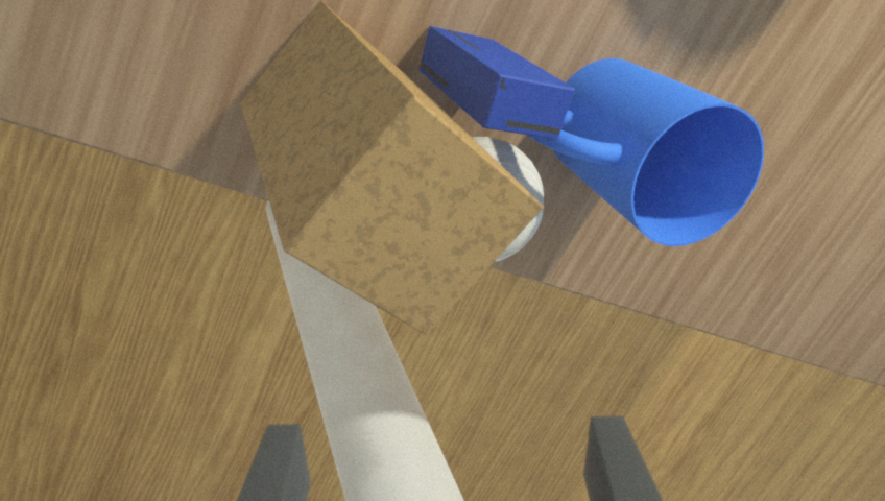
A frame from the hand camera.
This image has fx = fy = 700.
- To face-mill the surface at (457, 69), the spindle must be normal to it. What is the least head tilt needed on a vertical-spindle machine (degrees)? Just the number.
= 90
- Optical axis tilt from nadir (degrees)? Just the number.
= 35
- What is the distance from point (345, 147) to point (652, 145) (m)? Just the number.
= 0.158
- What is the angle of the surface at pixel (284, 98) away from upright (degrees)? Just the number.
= 0
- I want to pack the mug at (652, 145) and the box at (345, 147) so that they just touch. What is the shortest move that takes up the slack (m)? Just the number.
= 0.041
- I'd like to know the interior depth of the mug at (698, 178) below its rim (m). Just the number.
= 0.084
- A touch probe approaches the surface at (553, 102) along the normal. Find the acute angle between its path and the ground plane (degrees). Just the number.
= 90
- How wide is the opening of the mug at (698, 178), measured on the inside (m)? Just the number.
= 0.071
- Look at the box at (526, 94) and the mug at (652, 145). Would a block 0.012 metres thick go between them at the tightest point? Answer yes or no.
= No
